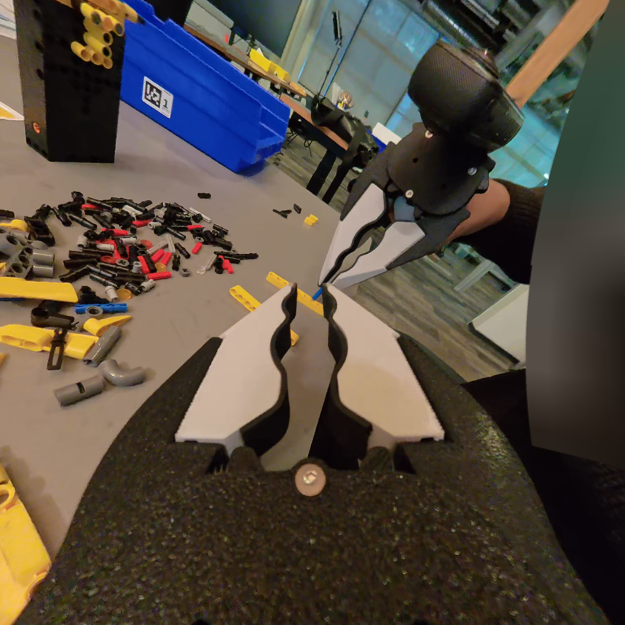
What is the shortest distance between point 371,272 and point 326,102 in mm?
1546

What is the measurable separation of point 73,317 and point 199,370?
0.361 feet

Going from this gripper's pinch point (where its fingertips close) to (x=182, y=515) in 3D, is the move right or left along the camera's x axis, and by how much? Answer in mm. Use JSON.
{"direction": "left", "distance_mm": 23}

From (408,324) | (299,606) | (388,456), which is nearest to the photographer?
(299,606)

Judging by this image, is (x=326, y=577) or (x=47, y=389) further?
(x=47, y=389)

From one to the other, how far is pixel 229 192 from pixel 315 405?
0.31 m

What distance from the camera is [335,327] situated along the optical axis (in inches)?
4.07

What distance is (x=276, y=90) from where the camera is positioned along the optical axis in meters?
3.61

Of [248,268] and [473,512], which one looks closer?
[473,512]

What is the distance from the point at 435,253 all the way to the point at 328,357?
487.8 cm

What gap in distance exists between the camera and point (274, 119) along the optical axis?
0.52m

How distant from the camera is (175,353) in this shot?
0.534 feet

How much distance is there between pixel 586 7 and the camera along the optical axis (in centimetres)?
171.0

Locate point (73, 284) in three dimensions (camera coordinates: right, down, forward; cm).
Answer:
(-14.4, -1.7, 15.8)

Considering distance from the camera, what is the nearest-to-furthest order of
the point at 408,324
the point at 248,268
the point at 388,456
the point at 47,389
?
the point at 388,456, the point at 47,389, the point at 248,268, the point at 408,324

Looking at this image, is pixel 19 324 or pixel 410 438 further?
pixel 19 324

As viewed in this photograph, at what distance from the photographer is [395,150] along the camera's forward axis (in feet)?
0.69

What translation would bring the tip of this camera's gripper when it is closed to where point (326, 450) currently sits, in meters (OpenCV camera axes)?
(0.010, 0.108, 0.025)

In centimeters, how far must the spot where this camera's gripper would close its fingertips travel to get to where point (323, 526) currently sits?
11.9

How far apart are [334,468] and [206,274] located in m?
0.18

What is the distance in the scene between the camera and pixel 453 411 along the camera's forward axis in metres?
0.07

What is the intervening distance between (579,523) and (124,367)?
259 mm

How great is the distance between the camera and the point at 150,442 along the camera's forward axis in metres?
0.06

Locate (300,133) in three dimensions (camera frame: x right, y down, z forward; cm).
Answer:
(-7.0, -107.7, 158.1)

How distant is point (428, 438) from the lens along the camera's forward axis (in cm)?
6.4

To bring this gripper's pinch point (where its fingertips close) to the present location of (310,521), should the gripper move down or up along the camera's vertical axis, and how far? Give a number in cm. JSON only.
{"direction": "down", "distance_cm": 5.1}

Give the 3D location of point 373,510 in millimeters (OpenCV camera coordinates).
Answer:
(11, 36, 48)
